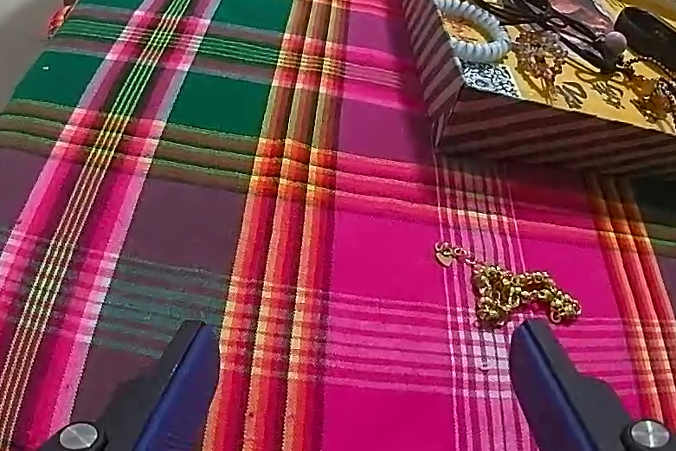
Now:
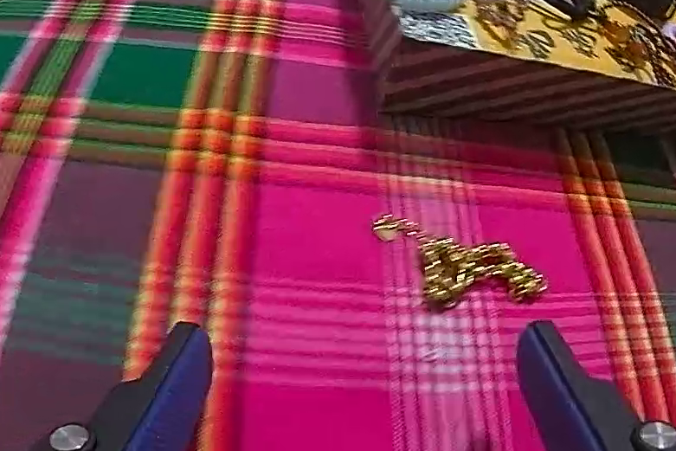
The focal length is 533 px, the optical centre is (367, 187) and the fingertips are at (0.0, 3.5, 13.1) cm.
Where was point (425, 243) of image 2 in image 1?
[478, 269]
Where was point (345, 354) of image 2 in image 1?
[411, 362]
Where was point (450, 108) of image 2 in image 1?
[497, 151]
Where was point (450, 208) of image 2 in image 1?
[499, 239]
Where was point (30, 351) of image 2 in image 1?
[117, 350]
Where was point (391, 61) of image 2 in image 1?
[448, 107]
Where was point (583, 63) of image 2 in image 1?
[612, 114]
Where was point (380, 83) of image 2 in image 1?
[436, 126]
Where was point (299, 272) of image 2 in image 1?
[370, 289]
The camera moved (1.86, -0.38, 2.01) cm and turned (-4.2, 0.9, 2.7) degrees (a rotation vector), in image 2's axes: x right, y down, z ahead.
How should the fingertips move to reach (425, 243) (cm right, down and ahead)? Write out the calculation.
Match in image 1: (478, 269)
Lens distortion: small
Corrected for the turn = (478, 269) rotated by (4.2, -0.9, -2.7) degrees = (471, 224)
Parallax in x = 471 - 425 = 46 px
Pixels from centre = 471 - 367 = 104 px
Depth = (focal length * move right - pixels from centre * move ahead) / parallax = (533 * 1.86 - 104 * 2.01) / 46 = (991.38 - 209.04) / 46 = 782.34 / 46 = 17.0 cm
Right of the camera = (x - centre x) * depth / focal length = (425 - 367) * 17.0 / 533 = 1.8 cm
Down from the camera = (y - centre y) * depth / focal length = (243 - 187) * 17.0 / 533 = 1.8 cm
Offset = (right, down, depth) - fingertips = (1.8, 1.8, 17.0) - (0.0, 3.5, 13.1) = (1.8, -1.7, 3.9) cm
Between the fingers? no
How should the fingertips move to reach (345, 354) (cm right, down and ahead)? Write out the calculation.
Match in image 1: (411, 362)
Lens distortion: small
Corrected for the turn = (411, 362) rotated by (4.2, -0.9, -2.7) degrees = (409, 317)
Parallax in x = 409 - 345 = 64 px
Pixels from centre = 409 - 367 = 42 px
Depth = (focal length * move right - pixels from centre * move ahead) / parallax = (533 * 1.86 - 42 * 2.01) / 64 = (991.38 - 84.42) / 64 = 906.96 / 64 = 14.2 cm
Right of the camera ≈ -0.6 cm
Down from the camera ≈ 4.6 cm
Offset = (right, down, depth) - fingertips = (-0.6, 4.6, 14.2) - (0.0, 3.5, 13.1) = (-0.6, 1.1, 1.1) cm
Between the fingers? maybe
